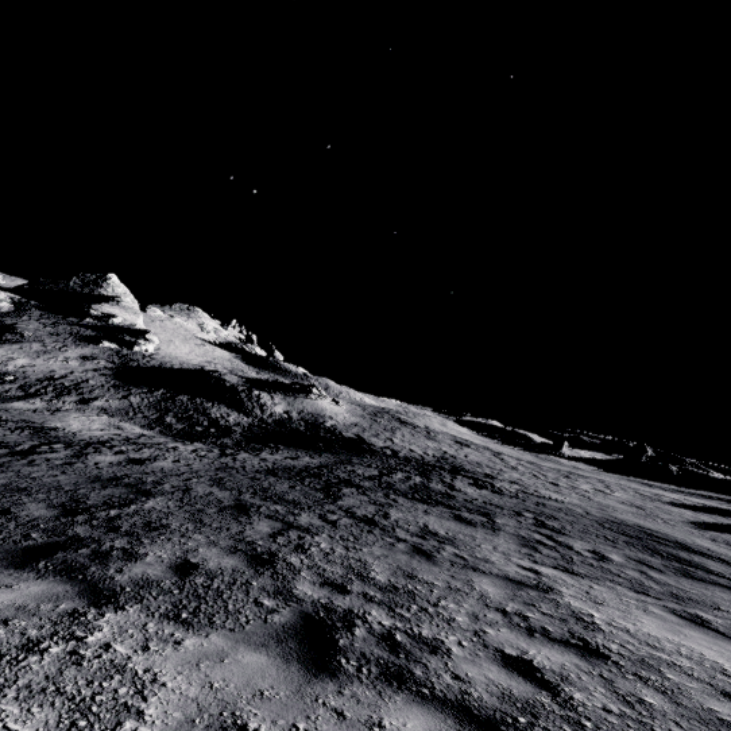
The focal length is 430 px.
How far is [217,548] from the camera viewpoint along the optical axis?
260 inches

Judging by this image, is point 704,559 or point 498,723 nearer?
point 498,723

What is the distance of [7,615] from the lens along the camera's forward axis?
3852mm

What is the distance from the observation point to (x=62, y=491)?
930cm

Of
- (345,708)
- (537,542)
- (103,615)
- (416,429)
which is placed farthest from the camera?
(416,429)

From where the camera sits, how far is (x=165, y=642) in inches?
147

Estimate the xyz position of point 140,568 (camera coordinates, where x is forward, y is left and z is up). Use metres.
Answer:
(5.51, 2.87, -2.61)

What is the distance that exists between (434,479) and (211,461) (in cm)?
961

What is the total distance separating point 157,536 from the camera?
22.8 feet

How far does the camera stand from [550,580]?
7.25 meters

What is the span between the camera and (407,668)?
3774 mm

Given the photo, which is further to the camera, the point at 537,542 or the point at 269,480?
the point at 269,480

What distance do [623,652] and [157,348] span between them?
6284cm

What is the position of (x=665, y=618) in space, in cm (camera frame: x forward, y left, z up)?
(623, -436, -370)

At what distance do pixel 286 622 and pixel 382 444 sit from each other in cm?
2800

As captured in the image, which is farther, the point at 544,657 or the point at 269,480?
the point at 269,480

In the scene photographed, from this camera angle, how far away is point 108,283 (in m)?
80.0

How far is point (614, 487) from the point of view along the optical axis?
29774mm

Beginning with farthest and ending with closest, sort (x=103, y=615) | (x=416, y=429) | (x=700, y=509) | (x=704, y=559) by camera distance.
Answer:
(x=416, y=429)
(x=700, y=509)
(x=704, y=559)
(x=103, y=615)

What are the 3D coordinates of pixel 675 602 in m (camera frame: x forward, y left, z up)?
(7.42, -5.36, -4.13)

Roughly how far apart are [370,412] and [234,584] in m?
46.2

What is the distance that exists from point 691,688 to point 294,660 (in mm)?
3677

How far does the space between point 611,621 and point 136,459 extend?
563 inches
